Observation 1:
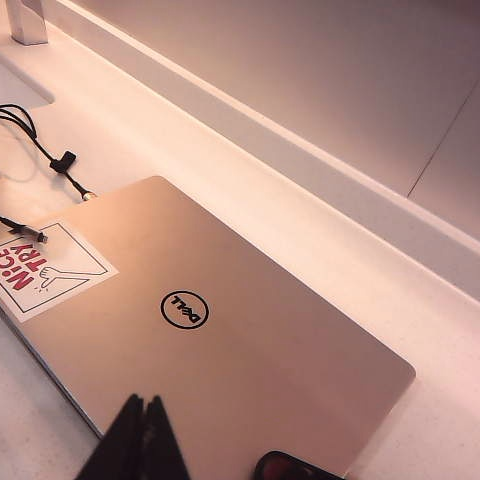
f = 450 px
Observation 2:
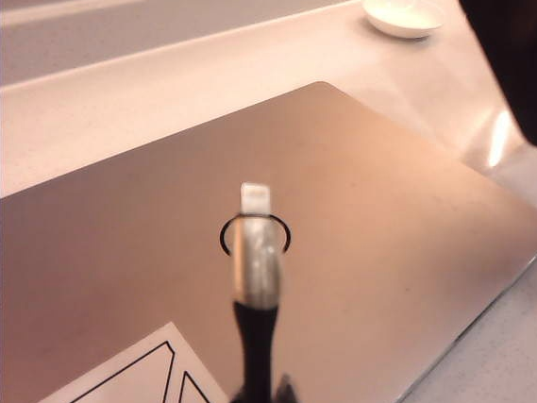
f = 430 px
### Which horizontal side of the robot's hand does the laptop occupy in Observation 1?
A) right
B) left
B

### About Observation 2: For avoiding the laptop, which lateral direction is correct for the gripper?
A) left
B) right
A

